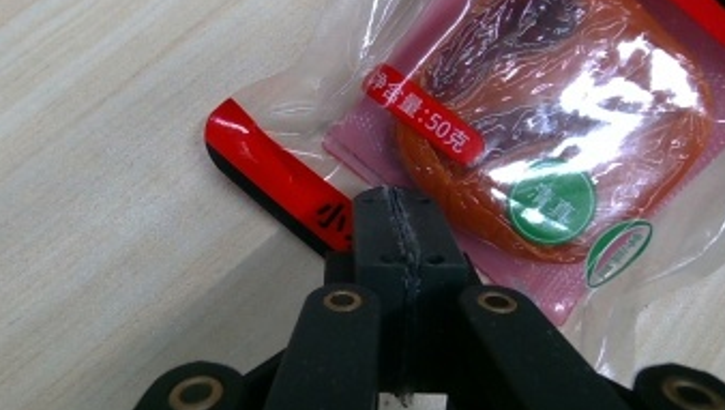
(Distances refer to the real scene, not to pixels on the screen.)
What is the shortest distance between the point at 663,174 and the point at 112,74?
13.5cm

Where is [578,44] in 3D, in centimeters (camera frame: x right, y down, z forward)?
(4.8, -3.6, 10.4)

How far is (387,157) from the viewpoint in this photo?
3.76 inches

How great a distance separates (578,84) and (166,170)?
0.098 meters

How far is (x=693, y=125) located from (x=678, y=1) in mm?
30

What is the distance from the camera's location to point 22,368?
9.9 cm

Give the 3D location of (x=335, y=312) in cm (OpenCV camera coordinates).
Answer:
(-0.4, 1.5, 6.4)

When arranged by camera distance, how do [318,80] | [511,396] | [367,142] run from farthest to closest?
[318,80] > [367,142] > [511,396]

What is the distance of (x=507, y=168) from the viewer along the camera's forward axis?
0.102m

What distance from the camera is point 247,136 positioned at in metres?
0.109

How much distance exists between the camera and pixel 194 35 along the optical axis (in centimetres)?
11.9

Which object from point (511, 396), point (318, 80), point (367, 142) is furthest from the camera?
point (318, 80)

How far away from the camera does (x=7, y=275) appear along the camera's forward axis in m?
0.102

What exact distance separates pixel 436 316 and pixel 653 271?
0.269 feet

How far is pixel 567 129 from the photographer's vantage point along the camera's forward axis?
0.103 m

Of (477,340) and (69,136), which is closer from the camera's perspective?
(477,340)

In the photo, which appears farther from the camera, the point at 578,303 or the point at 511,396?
the point at 578,303

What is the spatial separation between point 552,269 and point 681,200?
2.20 inches

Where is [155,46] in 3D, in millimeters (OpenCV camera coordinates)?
(-53, -41, 117)

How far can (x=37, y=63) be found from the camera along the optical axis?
0.367ft

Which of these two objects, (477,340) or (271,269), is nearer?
(477,340)

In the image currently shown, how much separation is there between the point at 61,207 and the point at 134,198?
0.016 m

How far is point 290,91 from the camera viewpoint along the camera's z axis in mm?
120
